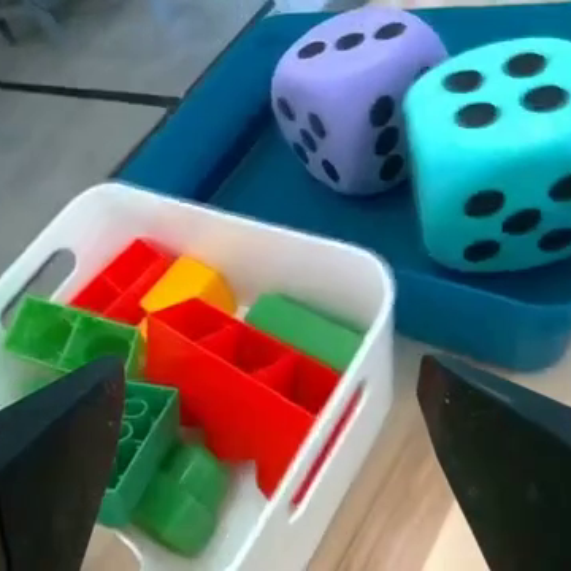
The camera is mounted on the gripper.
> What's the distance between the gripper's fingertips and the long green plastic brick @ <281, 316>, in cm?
The fingertips are 12.2cm from the long green plastic brick @ <281, 316>.
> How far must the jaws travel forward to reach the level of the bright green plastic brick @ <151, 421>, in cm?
Looks like 9.0cm.
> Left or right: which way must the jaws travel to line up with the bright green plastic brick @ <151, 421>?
Left, that's it.
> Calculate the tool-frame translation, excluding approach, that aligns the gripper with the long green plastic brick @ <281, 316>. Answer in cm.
To center the long green plastic brick @ <281, 316> on the tool axis, the gripper moves 1.1cm to the right and 3.5cm down.
